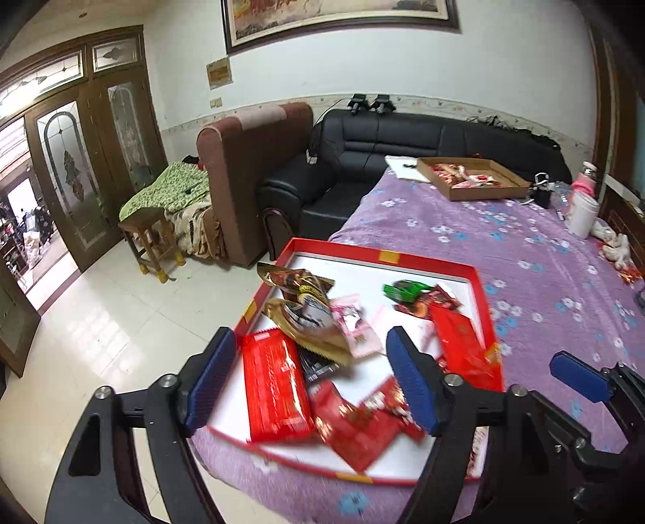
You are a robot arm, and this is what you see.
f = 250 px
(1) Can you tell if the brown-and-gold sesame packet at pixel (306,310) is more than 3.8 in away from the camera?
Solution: Yes
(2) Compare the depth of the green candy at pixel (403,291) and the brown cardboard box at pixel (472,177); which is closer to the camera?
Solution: The green candy is the nearer one.
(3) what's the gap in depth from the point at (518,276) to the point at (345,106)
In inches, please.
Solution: The point at (345,106) sits 49.8 in further back.
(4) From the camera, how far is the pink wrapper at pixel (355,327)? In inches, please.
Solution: 8.9 in from the camera.
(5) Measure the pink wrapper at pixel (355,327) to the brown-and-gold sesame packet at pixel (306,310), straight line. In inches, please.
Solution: Estimated: 2.4 in.
